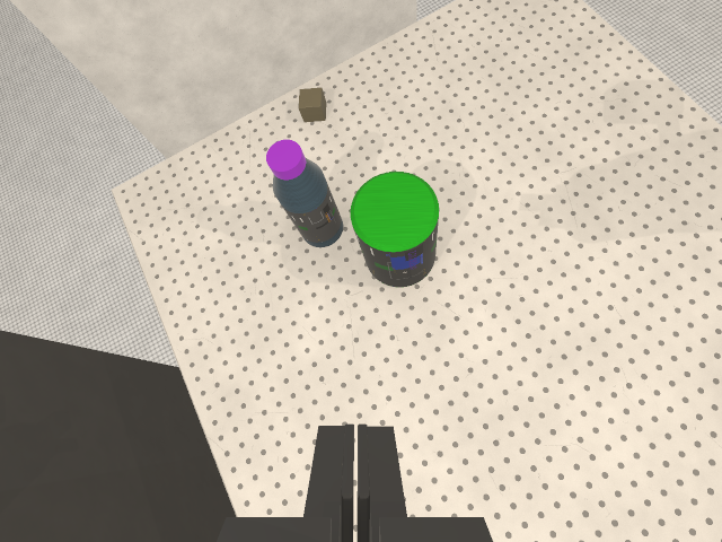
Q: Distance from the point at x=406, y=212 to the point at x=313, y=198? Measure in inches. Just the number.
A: 3.4
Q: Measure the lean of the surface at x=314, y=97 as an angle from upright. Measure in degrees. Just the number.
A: 90
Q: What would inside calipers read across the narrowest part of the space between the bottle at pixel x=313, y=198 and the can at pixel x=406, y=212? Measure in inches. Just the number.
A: 1.3
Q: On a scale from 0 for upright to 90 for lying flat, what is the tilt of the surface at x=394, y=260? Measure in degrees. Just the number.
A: 0
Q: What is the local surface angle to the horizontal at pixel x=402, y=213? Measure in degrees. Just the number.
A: 0
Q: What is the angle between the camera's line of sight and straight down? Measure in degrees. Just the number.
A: 20
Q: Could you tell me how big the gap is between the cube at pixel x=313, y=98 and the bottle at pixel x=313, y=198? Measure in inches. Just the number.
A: 4.6
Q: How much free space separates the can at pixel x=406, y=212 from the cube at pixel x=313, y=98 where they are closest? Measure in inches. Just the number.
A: 6.3
